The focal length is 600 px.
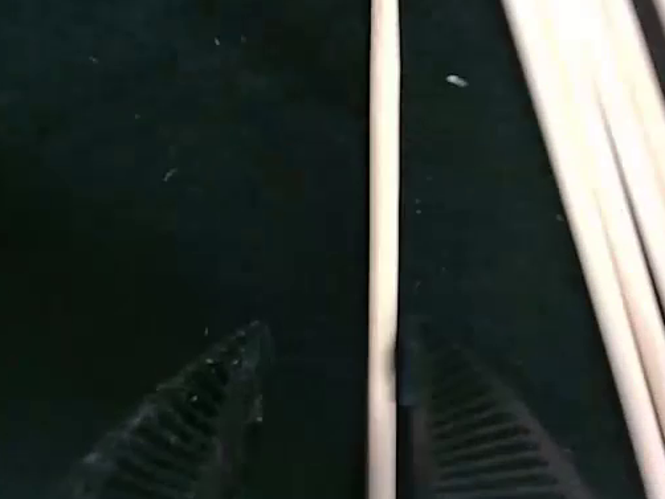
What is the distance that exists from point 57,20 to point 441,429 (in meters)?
0.109

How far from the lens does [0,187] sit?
0.413ft

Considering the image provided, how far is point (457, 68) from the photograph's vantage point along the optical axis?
0.125 metres

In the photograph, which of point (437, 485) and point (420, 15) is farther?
point (420, 15)

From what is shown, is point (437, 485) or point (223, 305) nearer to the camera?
point (437, 485)

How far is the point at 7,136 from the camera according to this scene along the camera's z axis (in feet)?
0.411

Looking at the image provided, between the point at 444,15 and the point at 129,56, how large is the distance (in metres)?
0.065

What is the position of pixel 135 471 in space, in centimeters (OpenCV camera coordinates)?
(-2.9, 3.3, 8.9)

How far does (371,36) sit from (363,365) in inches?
2.72

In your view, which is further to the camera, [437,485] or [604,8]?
[604,8]

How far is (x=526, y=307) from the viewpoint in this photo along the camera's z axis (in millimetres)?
129

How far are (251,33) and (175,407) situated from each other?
75 mm

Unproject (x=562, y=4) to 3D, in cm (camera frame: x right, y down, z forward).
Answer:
(4.6, -4.9, 12.4)

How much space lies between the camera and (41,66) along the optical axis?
124 millimetres

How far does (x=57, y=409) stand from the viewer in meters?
0.129

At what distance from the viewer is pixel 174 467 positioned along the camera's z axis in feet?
0.296

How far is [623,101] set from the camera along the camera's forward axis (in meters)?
0.126

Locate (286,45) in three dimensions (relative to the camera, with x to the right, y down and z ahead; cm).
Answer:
(-0.9, -4.2, 12.4)

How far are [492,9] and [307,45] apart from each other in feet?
0.124

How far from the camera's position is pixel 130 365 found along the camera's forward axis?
0.422ft

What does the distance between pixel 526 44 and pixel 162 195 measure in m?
0.081
